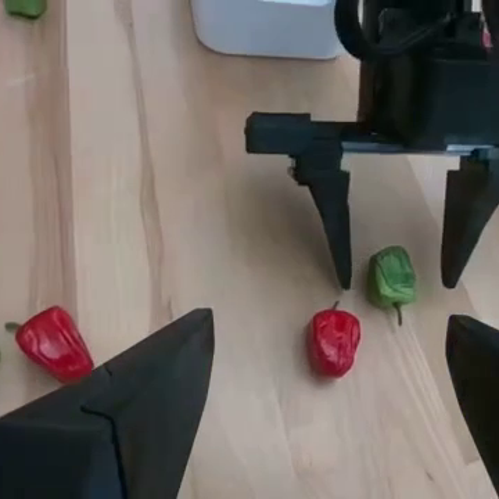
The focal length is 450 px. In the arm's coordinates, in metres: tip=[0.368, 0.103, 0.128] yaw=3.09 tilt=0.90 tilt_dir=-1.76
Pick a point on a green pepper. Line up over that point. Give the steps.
Green pepper: pixel (391, 279)
Spot straight below the gripper: (269, 426)
Gap right in the image ≈ 0.068 m
Gap up in the image ≈ 0.081 m
Image right, in the arm's axes = (cos(yaw), sin(yaw)) = (cos(3.09), sin(3.09)) = (-0.999, 0.052)
Image up, in the arm's axes = (-sin(yaw), cos(yaw)) = (-0.052, -0.999)
Move = gap right × image right + gap up × image up = 0.068 × (-0.999, 0.052) + 0.081 × (-0.052, -0.999) = (-0.072, -0.077) m
Target = tip + move = (0.368, 0.103) + (-0.072, -0.077) = (0.296, 0.026) m
Length of the move = √((-0.072)² + (-0.077)²) = 0.105 m
Lined up to begin with (within 0.02 m)? 0.105 ≥ 0.02, so no
